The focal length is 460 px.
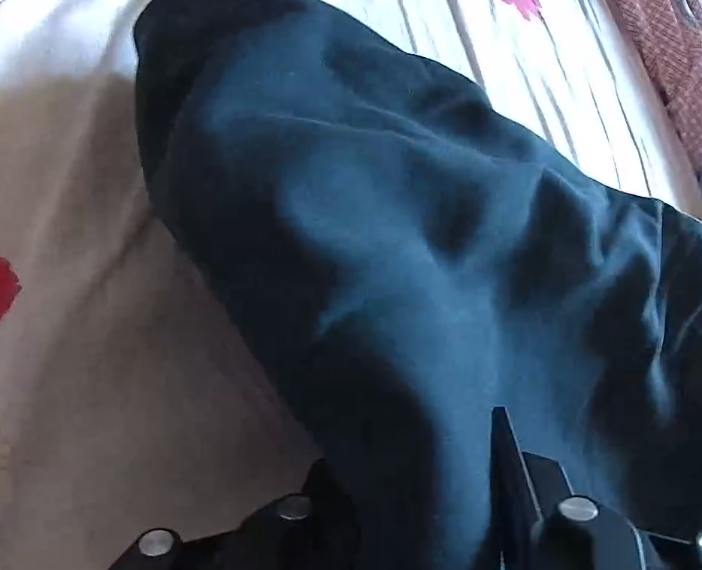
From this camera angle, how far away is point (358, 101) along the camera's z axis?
0.121m

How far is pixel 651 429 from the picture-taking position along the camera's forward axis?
17.1 centimetres

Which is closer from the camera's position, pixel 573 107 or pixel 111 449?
pixel 111 449

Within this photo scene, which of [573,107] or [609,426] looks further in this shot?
[573,107]

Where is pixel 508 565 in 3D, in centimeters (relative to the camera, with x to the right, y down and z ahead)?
(2.6, 5.0, 6.8)

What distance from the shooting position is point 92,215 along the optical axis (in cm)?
11.8

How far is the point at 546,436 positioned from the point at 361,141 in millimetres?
117

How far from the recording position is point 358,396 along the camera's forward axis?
8.3cm

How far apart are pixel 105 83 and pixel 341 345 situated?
11.7cm

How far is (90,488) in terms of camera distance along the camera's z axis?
0.101 m

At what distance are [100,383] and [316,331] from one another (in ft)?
0.226

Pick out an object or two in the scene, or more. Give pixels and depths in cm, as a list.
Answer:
- dark pants (401, 225): 10.7 cm

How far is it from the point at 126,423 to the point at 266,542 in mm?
65

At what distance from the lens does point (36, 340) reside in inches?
4.02

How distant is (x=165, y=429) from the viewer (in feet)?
0.386

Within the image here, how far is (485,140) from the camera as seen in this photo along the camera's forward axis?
0.486 ft

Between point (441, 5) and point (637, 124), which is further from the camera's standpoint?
point (637, 124)

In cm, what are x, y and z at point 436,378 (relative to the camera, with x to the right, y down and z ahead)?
(1.6, 1.8, 8.5)
